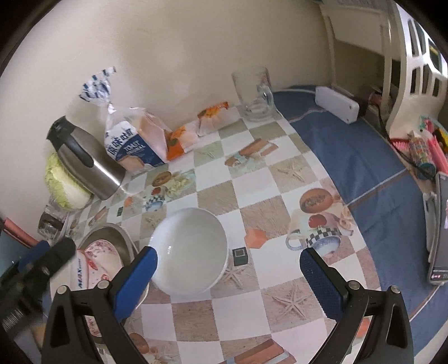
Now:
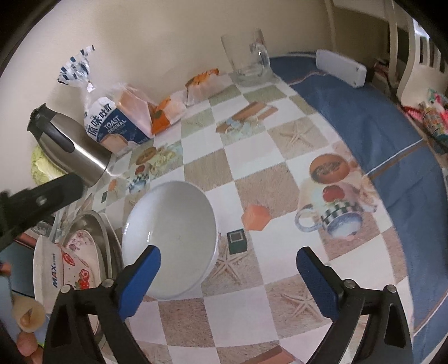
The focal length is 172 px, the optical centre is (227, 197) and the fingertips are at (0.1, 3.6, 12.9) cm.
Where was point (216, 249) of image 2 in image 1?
[226, 262]
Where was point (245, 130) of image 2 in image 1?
[249, 165]
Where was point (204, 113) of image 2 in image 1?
[214, 145]
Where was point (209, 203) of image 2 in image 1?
[221, 226]
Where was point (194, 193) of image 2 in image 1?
[210, 219]
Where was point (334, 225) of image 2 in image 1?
[316, 245]
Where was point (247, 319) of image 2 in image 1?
[246, 317]
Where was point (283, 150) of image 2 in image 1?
[280, 185]
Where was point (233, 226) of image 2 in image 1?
[238, 245]
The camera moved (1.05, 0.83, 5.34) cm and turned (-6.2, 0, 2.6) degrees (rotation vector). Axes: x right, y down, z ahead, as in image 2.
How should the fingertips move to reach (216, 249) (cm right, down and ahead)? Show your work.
Match in image 1: (226, 262)
Lens distortion: too large to triangulate
Estimated depth ~ 12.2 cm
Right of the camera ~ -0.8 cm
Down from the camera ~ 3.9 cm
Offset = (right, down, depth) - fingertips = (-0.8, 3.9, 12.2) - (0.1, 3.6, 12.9) = (-0.9, 0.3, -0.7) cm
Would the fingertips close on that exact spot? yes
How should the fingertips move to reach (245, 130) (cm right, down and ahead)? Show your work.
Match in image 1: (249, 165)
Lens distortion: too large to triangulate
Estimated depth ~ 23.9 cm
Right of the camera ~ 2.7 cm
Down from the camera ~ -9.7 cm
Offset = (right, down, depth) - fingertips = (2.7, -9.7, 23.9) - (0.1, 3.6, 12.9) = (2.6, -13.3, 11.0) cm
Would the fingertips close on that exact spot? no
